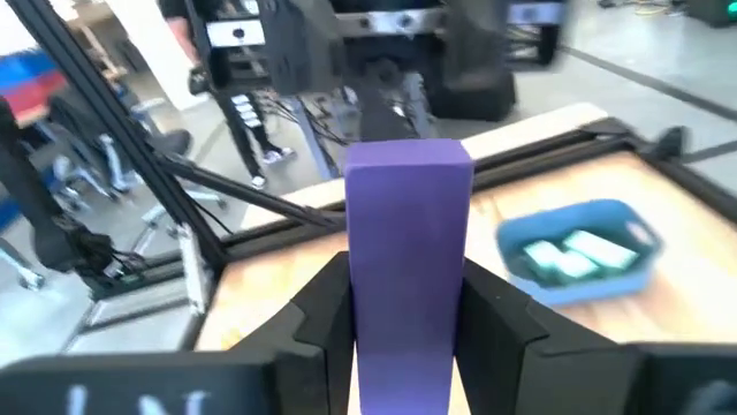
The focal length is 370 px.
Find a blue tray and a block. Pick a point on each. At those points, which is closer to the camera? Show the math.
Blue tray: pixel (605, 217), depth ≈ 43.0 cm
Block: pixel (408, 174), depth ≈ 7.1 cm
Compare the depths: 7.1 < 43.0
Closer: block
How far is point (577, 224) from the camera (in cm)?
44.2
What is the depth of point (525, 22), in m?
0.192
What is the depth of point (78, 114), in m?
2.213
